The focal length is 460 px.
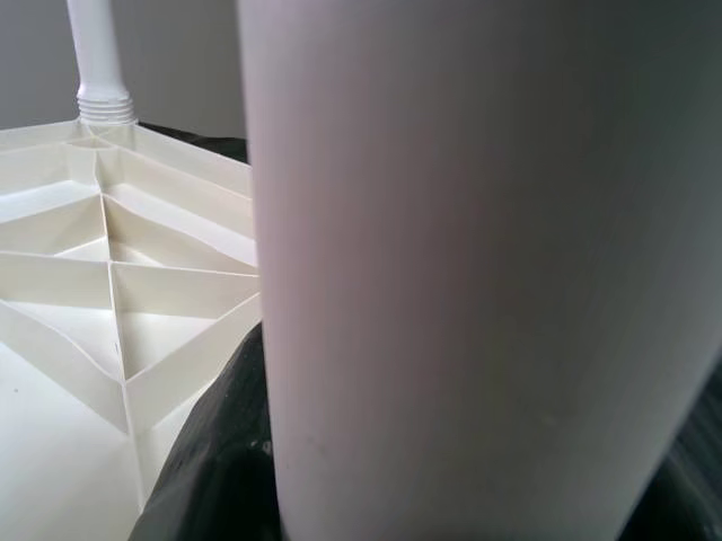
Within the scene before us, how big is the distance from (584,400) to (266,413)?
40 mm

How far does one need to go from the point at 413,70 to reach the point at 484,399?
0.117ft

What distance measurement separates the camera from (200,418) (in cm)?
6.2

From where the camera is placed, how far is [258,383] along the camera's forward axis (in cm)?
6.5

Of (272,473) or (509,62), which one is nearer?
(509,62)

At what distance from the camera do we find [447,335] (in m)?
0.05

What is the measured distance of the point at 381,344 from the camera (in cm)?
5.1

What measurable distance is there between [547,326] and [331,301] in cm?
2.4

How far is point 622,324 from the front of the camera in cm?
4.9

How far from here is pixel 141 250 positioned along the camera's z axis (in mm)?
249

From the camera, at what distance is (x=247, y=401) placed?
0.06 meters

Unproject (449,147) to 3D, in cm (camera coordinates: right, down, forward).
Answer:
(0.8, -1.1, 4.3)

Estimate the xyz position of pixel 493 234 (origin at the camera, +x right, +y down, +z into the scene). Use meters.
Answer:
(0.013, -0.003, 0.045)

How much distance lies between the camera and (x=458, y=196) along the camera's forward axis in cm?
4.4

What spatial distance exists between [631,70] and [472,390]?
3.5 centimetres

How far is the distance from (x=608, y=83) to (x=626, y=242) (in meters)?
0.01

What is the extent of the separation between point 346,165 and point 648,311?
3.6 cm

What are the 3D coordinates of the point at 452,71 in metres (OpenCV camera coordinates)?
(0.008, -0.017, 0.041)

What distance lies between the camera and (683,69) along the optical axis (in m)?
0.04
